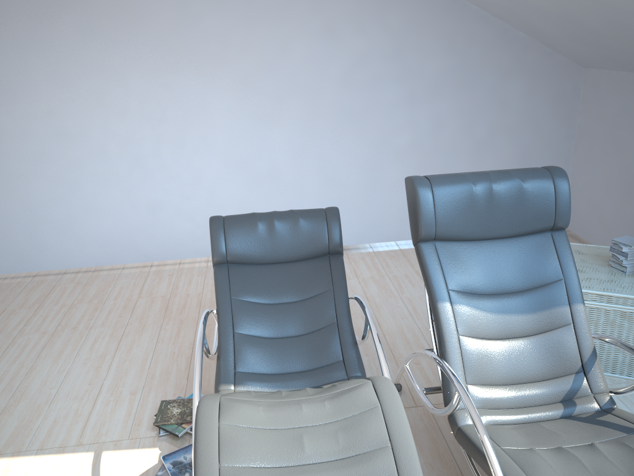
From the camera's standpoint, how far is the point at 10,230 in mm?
4650

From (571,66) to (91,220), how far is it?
434cm

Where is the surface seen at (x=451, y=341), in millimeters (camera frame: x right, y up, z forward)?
(567, -436, 2322)

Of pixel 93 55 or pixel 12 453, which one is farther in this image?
pixel 93 55

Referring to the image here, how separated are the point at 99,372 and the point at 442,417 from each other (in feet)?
6.73

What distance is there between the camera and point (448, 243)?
2.50 m

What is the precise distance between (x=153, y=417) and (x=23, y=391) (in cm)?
89

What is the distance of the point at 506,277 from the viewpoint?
2.47m

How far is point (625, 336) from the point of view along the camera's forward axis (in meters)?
3.00

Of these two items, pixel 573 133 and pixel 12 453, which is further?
pixel 573 133

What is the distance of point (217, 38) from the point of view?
432 cm

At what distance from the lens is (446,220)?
2455 millimetres

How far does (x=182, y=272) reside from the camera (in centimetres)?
475

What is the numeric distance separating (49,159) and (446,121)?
334 centimetres

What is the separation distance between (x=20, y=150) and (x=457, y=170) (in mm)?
3697

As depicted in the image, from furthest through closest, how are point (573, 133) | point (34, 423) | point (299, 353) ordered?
1. point (573, 133)
2. point (34, 423)
3. point (299, 353)

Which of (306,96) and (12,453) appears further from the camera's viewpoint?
(306,96)

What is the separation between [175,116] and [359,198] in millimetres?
1721

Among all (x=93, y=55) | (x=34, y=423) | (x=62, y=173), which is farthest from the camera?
(x=62, y=173)

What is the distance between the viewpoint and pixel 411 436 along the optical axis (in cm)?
170

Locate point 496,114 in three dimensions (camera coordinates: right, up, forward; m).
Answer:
(1.57, 1.08, 4.81)

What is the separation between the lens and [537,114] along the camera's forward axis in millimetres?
4851

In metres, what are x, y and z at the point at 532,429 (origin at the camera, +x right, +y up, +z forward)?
(0.85, -0.75, 2.15)
